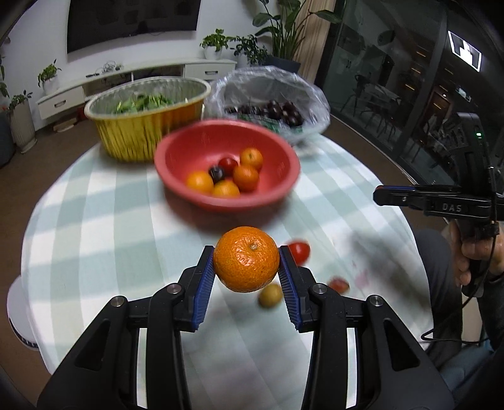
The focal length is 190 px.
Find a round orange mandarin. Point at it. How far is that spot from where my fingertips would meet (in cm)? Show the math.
Where the fingertips would meet: pixel (245, 253), depth ≈ 13.1 cm
Round orange mandarin: pixel (246, 259), depth ≈ 9.7 cm
Forward = object depth - fingertip depth = 9.7 - 13.1 = -3.4 cm
Right of the fingertips ≈ 0.1 cm
Down from the fingertips ≈ -0.6 cm
Distance = √(forward² + right² + down²) = √((-3.4)² + 0.1² + (-0.6)²) = 3.5 cm
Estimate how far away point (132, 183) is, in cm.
26.1
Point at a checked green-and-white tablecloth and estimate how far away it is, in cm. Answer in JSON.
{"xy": [94, 227], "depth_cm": 19.7}
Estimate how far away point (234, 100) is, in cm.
41.9
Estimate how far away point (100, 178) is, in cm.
25.6
